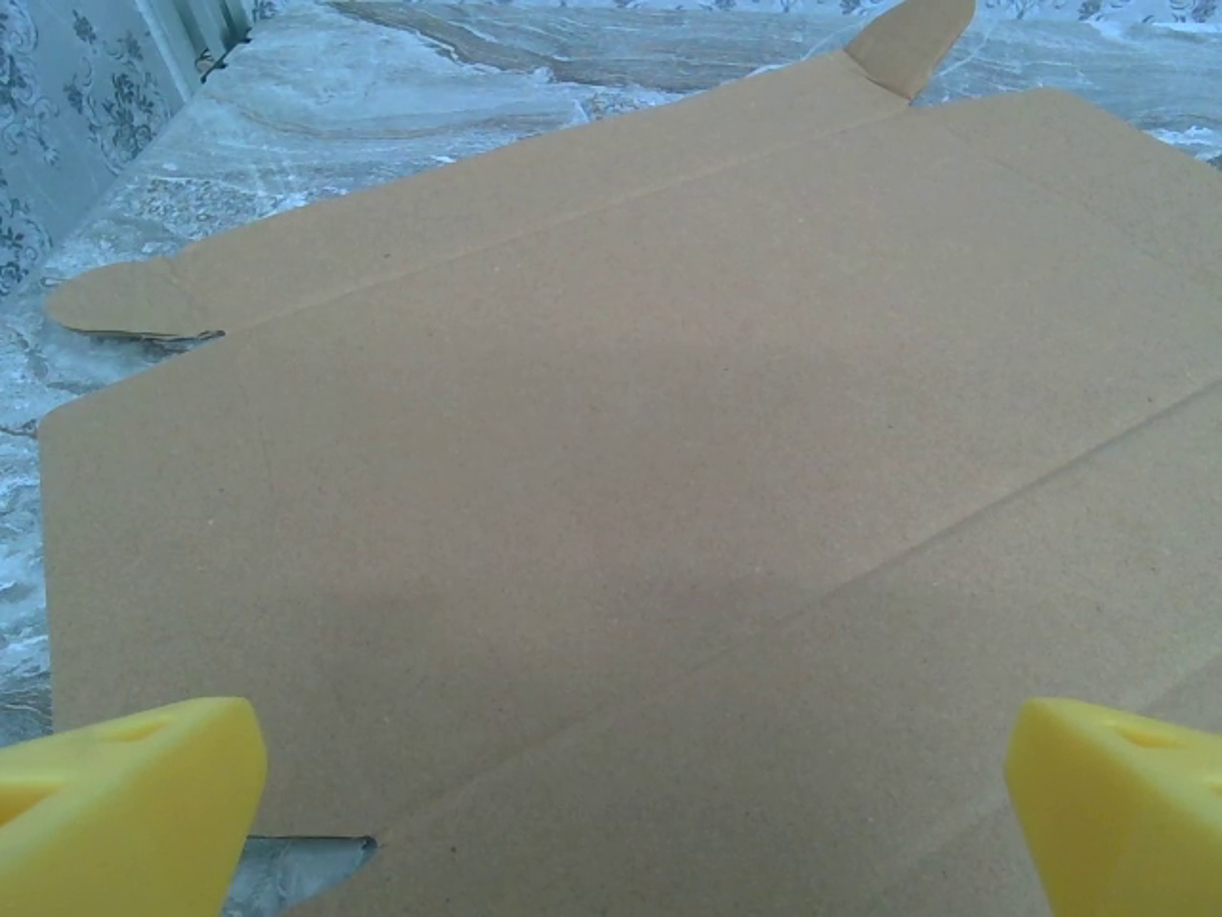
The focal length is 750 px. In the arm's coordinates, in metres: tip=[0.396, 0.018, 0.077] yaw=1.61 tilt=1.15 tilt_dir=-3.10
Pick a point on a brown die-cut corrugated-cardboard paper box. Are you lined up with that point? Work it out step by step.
Brown die-cut corrugated-cardboard paper box: pixel (638, 491)
Going straight down, the gripper lands at: (634, 854)
Offset right in the picture ≈ 0.001 m
Offset up in the picture ≈ 0.083 m
Picture right, in the arm's axes = (cos(yaw), sin(yaw)) = (cos(1.61), sin(1.61)) = (-0.039, 0.999)
Picture up, in the arm's axes = (-sin(yaw), cos(yaw)) = (-0.999, -0.039)
Move = offset right × picture right + offset up × picture up = 0.001 × (-0.039, 0.999) + 0.083 × (-0.999, -0.039) = (-0.083, -0.002) m
New position = tip + move = (0.396, 0.018) + (-0.083, -0.002) = (0.313, 0.016) m
Distance to move = √((-0.083)² + (-0.002)²) = 0.083 m
Lined up (within 0.02 m)? 0.083 ≥ 0.02, so no
